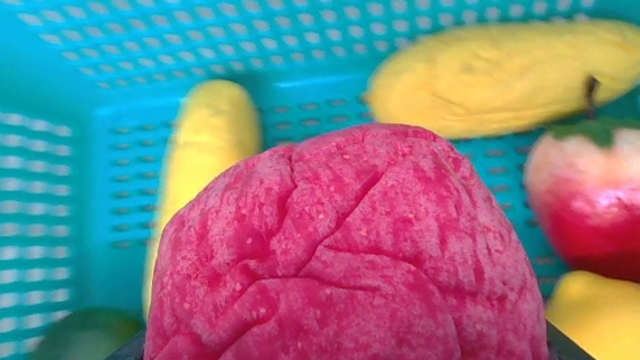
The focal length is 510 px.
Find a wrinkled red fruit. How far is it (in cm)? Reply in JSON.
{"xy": [344, 298], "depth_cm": 6.6}
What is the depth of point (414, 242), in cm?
7.0
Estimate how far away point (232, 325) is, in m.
0.067
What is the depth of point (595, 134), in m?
0.206
